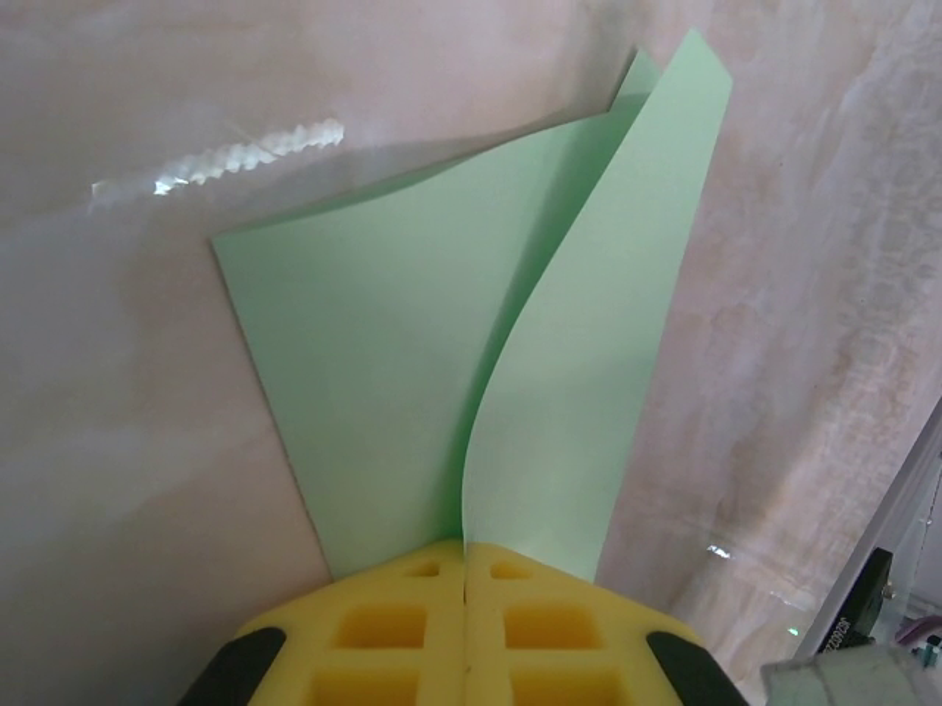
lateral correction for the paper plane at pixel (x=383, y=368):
left
